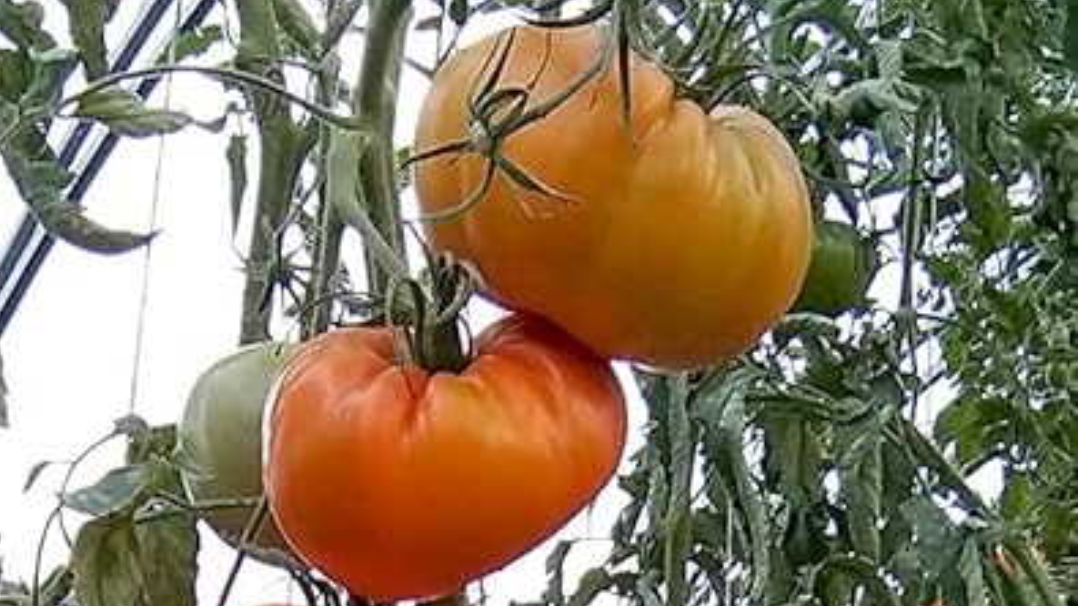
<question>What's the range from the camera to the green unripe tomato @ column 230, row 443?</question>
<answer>37.6 in.</answer>
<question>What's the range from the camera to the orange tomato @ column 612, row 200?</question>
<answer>35.9 in.</answer>
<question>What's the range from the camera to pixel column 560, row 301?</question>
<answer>36.3 in.</answer>
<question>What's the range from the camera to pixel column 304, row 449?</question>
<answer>35.3 in.</answer>
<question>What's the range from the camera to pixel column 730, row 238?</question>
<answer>36.3 in.</answer>
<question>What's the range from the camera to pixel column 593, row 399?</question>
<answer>36.3 in.</answer>
